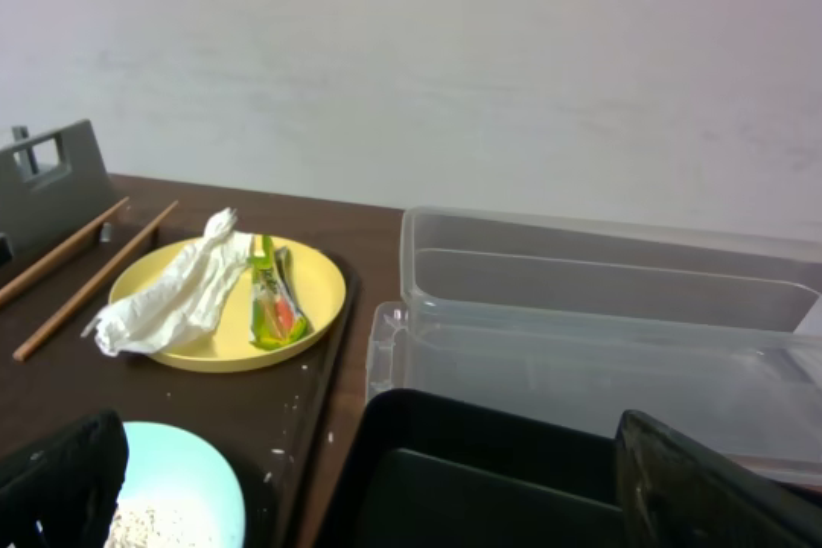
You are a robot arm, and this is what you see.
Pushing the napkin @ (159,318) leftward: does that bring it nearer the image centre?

no

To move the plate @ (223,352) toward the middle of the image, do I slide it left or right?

right

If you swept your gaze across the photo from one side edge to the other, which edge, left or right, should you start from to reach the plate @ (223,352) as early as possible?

left

